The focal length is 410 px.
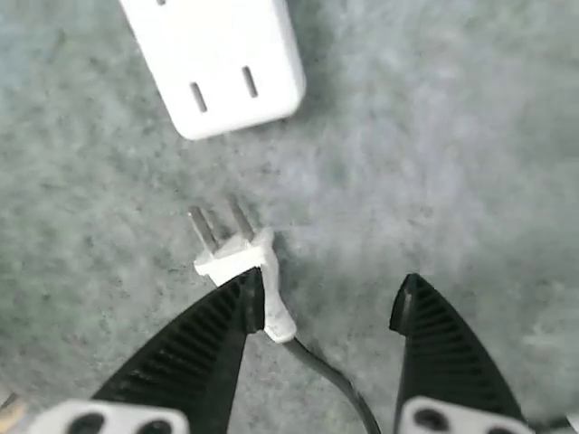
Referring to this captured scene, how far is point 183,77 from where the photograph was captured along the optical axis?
0.10 meters

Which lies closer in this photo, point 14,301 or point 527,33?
point 527,33

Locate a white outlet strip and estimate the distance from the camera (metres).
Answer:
[216, 64], 0.094 metres

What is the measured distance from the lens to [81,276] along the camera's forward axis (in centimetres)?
15.2

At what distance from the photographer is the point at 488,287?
0.449 feet

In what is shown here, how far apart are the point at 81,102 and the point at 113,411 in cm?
8.9

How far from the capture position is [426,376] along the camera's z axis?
8.6 centimetres

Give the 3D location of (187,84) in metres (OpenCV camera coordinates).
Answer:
(-0.023, -0.030, 0.097)

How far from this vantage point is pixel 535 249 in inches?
5.06

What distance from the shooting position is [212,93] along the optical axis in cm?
9.7

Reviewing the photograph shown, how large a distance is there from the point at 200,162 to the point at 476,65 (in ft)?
0.27

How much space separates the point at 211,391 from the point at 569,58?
0.12m

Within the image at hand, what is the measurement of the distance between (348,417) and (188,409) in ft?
0.39

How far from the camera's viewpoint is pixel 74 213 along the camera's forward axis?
140 mm

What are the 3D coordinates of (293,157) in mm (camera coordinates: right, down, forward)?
(2, -16, 123)

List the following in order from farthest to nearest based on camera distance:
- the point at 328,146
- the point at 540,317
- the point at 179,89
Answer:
the point at 540,317
the point at 328,146
the point at 179,89

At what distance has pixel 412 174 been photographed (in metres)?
0.12

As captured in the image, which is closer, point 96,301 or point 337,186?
point 337,186

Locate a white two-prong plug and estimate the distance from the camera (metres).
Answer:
(237, 258), 0.133 metres
